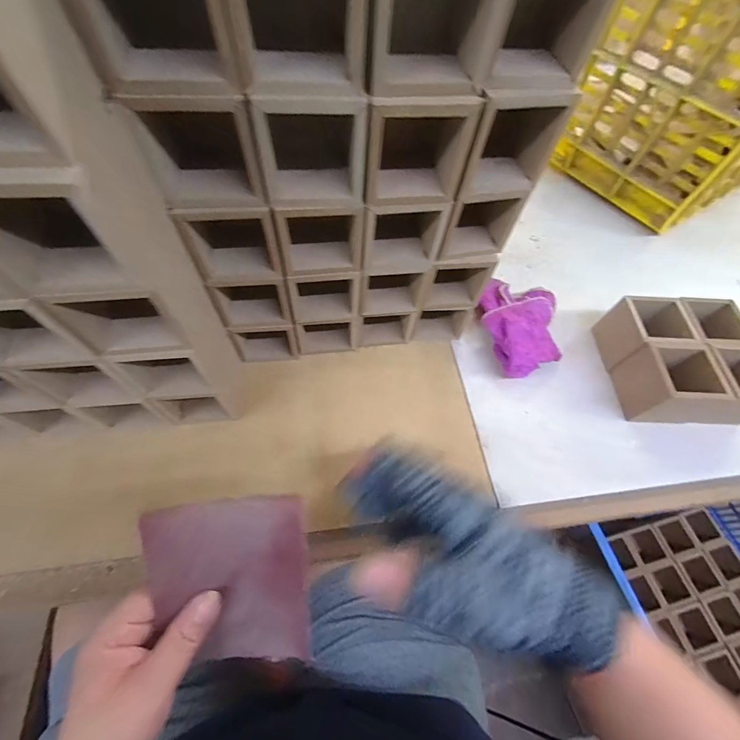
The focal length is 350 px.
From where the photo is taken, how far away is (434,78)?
0.193 m

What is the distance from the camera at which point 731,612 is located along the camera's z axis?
0.577 m

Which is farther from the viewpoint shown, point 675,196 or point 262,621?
point 675,196

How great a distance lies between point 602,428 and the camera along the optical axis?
1.189ft

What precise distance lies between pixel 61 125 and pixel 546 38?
0.264 m

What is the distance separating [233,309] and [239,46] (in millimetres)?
213

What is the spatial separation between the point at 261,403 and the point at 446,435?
7.54 inches

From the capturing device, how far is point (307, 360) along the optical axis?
0.384 metres

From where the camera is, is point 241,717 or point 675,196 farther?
point 675,196

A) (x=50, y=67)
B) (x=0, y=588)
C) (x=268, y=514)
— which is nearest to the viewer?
(x=50, y=67)

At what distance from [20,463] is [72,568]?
11.8 cm

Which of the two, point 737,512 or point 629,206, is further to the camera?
point 737,512

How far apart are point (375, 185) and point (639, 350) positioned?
1.032ft

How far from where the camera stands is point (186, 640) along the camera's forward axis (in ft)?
0.657

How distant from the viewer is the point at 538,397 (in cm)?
37.7

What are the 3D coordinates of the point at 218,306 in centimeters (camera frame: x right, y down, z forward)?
(-13.0, -5.5, 29.9)

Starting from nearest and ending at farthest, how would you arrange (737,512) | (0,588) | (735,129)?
(0,588), (735,129), (737,512)

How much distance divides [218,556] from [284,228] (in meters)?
0.217

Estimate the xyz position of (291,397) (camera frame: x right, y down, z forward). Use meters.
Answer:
(-0.082, 0.029, 0.362)

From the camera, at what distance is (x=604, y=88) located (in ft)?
1.531

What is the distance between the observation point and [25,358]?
22.9 centimetres

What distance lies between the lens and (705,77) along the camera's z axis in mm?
390

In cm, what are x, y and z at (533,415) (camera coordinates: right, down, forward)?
(17.1, 4.8, 36.6)
